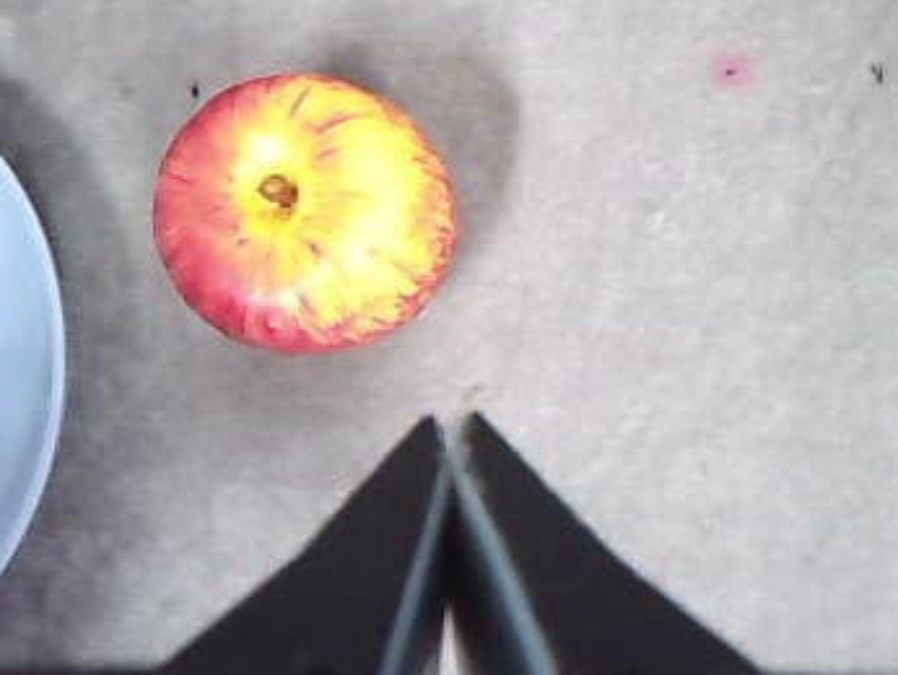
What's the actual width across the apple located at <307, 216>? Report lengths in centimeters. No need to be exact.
~8 cm

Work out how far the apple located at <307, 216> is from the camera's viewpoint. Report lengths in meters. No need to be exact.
~0.29 m

